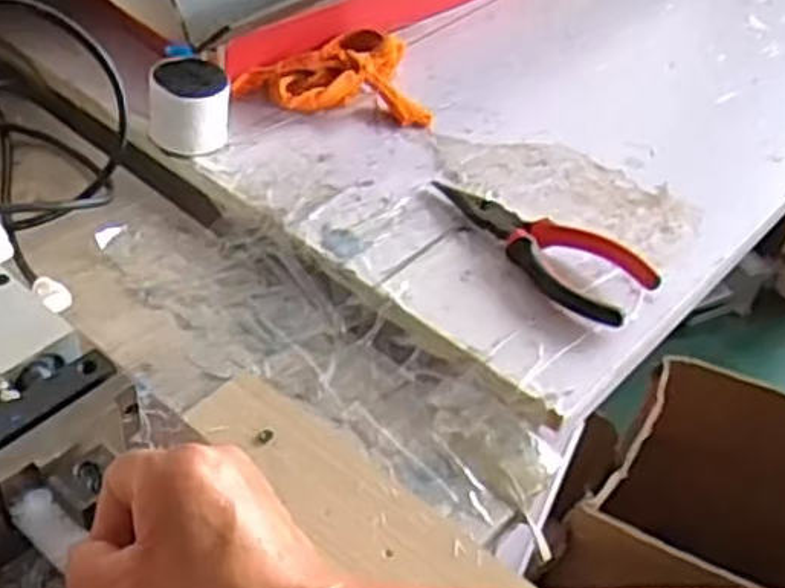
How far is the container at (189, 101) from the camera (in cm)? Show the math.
Edge pixels: (189, 56), (189, 157)
Physical size: about 6.8 cm
Size in pixels = 157 - 56 = 101 px
Focal length: about 940 px
Depth = focal length * physical size / size in pixels = 940 * 6.8 / 101 = 63.3 cm
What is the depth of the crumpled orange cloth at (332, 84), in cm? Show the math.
Edge pixels: (231, 86), (431, 112)
Physical size: about 14.8 cm
Size in pixels = sqrt((431 - 231)^2 + (112 - 86)^2) = 202 px
Depth = focal length * physical size / size in pixels = 940 * 14.8 / 202 = 68.9 cm
